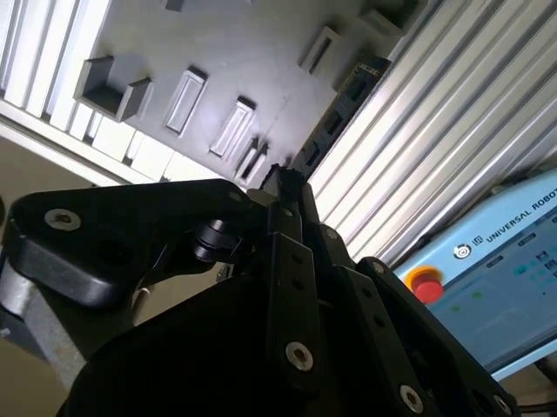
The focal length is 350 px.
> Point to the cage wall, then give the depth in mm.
I can't find the cage wall in this picture.
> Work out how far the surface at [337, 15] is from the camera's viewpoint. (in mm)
About 266 mm.
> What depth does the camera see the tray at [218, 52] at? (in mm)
Its depth is about 279 mm.
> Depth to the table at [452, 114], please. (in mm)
I'd say 308 mm.
